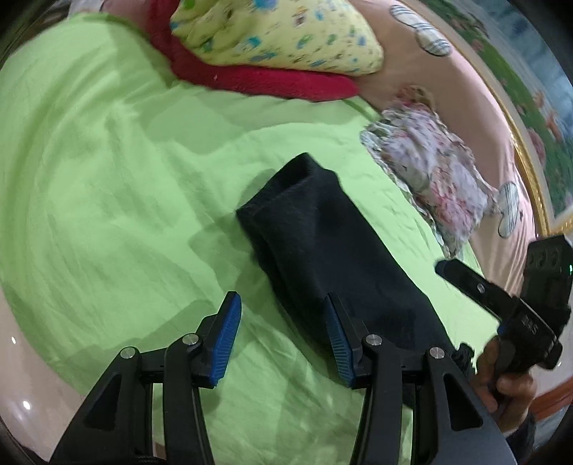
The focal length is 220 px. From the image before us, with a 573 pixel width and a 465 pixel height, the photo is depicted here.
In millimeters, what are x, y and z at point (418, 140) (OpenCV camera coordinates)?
(329, -241, 415)

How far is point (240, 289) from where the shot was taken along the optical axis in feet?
0.487

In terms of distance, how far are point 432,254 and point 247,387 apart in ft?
1.567

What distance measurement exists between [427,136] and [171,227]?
0.571 metres

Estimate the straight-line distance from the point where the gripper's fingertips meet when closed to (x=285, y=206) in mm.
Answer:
63

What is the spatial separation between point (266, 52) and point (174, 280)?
0.252 m

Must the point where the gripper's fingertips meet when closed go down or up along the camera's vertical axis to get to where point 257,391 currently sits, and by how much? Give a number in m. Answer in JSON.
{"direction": "down", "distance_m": 0.068}

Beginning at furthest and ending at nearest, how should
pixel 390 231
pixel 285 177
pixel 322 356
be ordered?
pixel 390 231 > pixel 285 177 > pixel 322 356

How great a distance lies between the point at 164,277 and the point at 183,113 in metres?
0.161

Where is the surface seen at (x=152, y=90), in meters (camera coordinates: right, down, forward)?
(-0.125, -0.145, 0.148)

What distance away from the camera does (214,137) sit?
0.610ft

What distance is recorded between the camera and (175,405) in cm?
4.5

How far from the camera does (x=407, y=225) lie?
374mm

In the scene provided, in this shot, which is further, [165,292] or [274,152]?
[274,152]

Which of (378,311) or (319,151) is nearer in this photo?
(378,311)

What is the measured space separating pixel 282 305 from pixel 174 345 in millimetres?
102

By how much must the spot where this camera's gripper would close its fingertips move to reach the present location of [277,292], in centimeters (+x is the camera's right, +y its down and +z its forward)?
(-0.3, 0.4, 3.3)

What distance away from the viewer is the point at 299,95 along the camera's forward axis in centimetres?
32.6

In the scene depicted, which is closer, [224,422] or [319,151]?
[224,422]

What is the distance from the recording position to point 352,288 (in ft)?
0.617

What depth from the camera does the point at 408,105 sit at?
436 millimetres

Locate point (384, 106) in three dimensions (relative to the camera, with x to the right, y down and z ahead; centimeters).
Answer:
(28.0, -36.9, 47.2)

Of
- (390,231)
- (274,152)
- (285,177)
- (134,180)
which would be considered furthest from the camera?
(390,231)

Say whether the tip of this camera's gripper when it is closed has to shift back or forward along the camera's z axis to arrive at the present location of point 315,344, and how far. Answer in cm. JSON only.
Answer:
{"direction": "forward", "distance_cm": 3.3}

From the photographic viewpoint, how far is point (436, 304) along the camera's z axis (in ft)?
1.134

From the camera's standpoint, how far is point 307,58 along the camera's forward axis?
0.807 ft

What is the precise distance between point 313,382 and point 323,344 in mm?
34
